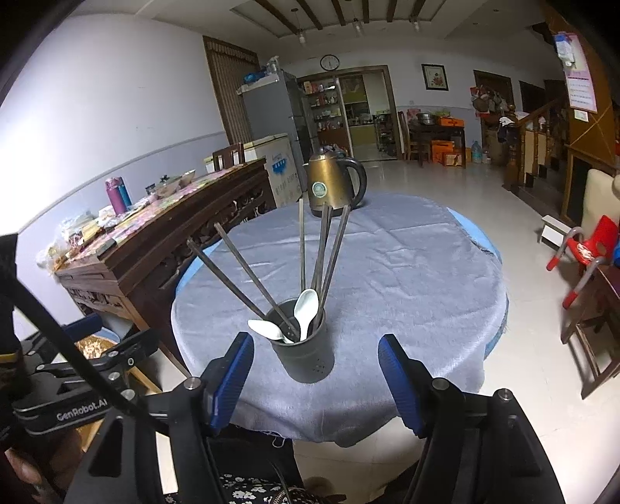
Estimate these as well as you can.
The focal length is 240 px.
nearer the camera, the surface at <426, 138> or the surface at <443, 283>:
surface at <443, 283>
nearer the camera, the surface at <475, 103> or the surface at <391, 432>:
surface at <391, 432>
nearer the camera, the surface at <167, 110> or the surface at <235, 321>:
surface at <235, 321>
